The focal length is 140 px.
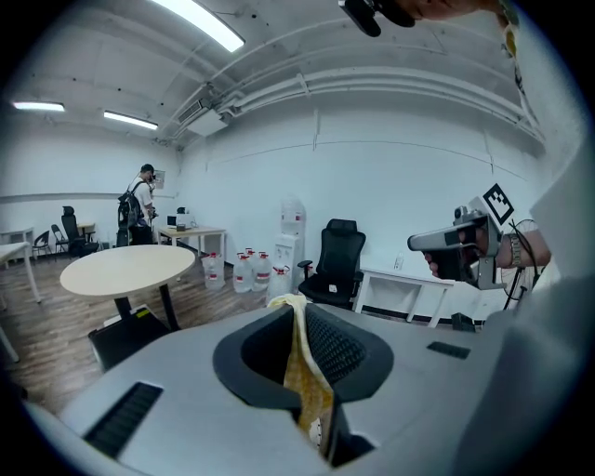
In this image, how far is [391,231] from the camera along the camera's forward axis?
5.111ft

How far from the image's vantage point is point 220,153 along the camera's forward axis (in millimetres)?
2872

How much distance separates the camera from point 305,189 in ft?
6.642

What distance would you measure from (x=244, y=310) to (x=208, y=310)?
451 millimetres

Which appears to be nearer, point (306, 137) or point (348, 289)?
point (348, 289)

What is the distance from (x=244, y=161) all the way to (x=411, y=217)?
2953 millimetres

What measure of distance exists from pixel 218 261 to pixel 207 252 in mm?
1777

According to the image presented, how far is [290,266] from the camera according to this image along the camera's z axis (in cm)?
179.4

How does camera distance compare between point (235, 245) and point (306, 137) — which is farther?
point (235, 245)

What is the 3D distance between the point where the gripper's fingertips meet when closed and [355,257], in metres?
1.636

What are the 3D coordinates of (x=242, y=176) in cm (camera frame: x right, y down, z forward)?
(-110.0, -114.0, 256.5)

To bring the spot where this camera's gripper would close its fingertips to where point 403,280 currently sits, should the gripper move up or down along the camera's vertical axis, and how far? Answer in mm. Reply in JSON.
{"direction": "down", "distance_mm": 336}

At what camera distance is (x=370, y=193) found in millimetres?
1648

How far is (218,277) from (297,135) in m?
2.588

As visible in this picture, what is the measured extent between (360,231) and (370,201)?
0.407m

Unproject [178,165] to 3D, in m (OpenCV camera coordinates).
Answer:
(-4.351, -2.497, 3.877)

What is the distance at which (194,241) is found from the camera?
3.686 m

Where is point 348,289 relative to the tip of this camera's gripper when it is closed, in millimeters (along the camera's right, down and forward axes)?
(533, 549, 1280)

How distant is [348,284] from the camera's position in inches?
58.88

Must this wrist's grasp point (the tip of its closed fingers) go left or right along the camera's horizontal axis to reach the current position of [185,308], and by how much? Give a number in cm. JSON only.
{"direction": "left", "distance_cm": 139.3}

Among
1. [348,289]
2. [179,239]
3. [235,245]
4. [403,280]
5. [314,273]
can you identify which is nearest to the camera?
[403,280]

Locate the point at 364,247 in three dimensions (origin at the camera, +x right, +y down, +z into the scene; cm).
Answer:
(87.3, 18.6, 170.7)

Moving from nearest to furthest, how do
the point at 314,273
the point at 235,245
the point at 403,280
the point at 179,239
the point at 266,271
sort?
the point at 403,280 < the point at 314,273 < the point at 266,271 < the point at 235,245 < the point at 179,239

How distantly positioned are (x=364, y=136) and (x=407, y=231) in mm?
1409

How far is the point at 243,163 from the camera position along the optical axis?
255.2 centimetres

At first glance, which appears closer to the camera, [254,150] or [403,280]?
[403,280]

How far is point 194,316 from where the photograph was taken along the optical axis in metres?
1.251
